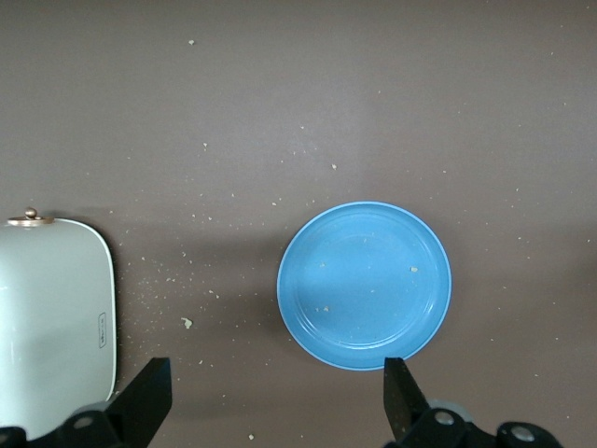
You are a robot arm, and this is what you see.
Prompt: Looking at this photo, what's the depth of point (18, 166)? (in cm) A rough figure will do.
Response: 41

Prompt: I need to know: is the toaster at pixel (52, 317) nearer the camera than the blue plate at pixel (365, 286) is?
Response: Yes.

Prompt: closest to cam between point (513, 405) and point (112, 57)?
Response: point (112, 57)

